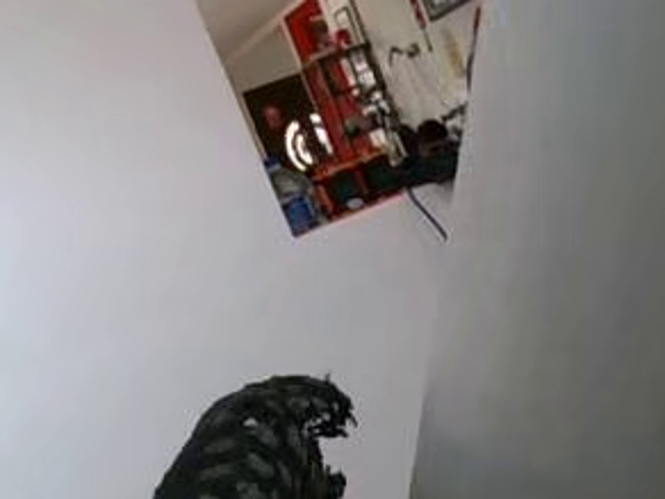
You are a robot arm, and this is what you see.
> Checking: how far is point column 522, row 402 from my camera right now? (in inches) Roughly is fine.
3 inches.
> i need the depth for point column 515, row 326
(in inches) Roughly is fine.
3 inches.
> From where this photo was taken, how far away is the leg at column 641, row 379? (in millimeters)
64 millimeters.
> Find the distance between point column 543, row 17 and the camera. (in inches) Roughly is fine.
3 inches.
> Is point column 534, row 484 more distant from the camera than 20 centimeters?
No.
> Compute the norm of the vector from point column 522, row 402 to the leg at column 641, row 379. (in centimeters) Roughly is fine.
1 centimeter.
